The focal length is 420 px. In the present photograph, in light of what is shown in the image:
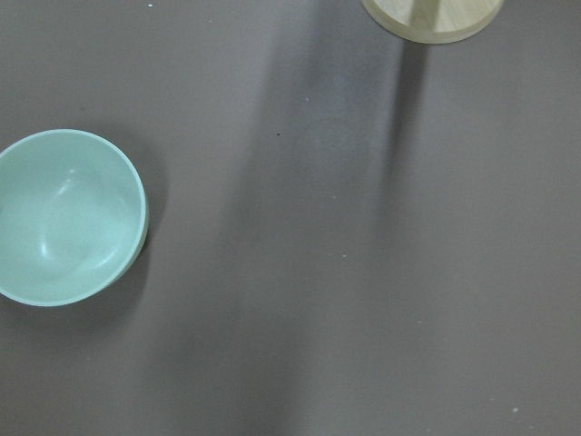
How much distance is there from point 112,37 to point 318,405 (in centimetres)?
38.5

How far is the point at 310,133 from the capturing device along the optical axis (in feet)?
1.265

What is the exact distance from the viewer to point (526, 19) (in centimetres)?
40.7

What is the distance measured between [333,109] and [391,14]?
0.353 ft

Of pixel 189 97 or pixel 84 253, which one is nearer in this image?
pixel 84 253

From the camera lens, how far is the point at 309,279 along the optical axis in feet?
1.181

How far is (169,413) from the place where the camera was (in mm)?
340

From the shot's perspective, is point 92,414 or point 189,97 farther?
point 189,97

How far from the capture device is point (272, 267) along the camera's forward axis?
362 millimetres

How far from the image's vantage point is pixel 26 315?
354mm

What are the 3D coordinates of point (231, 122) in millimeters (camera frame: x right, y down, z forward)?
(-56, -87, 388)

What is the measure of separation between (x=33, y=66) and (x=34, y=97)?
0.106 ft

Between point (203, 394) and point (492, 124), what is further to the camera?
point (492, 124)

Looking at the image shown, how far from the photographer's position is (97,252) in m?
0.360

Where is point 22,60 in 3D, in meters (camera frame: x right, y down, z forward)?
(-0.258, -0.150, 0.400)

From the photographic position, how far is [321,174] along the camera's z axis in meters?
0.378

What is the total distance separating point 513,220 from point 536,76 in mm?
143

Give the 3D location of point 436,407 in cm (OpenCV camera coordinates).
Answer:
(11.7, 15.5, 34.0)

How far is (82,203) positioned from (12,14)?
8.39 inches

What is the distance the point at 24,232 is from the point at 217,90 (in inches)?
8.17

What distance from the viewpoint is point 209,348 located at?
1.147 ft
